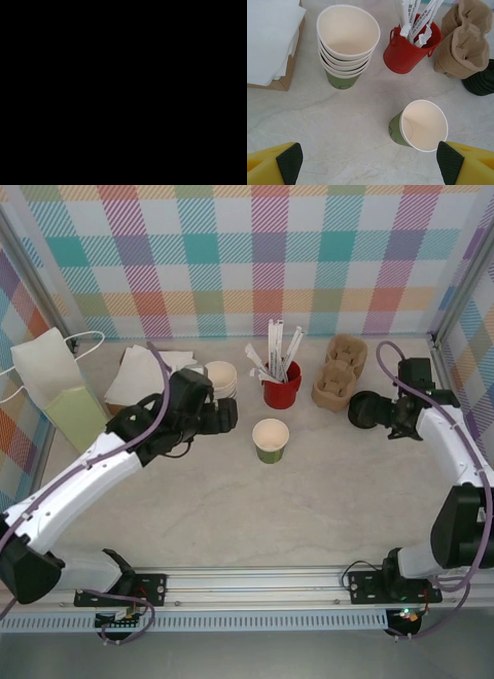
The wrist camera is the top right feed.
Relative distance to fingertips: is the napkins at (x=270, y=34) or the coffee cup at (x=422, y=125) closer? Tell me briefly. The coffee cup is the nearer one.
Give me the fingertip distance to the red bucket at (x=409, y=54). Report lengths in inches. Round it. Tell me briefly. I'd put it at 11 inches.
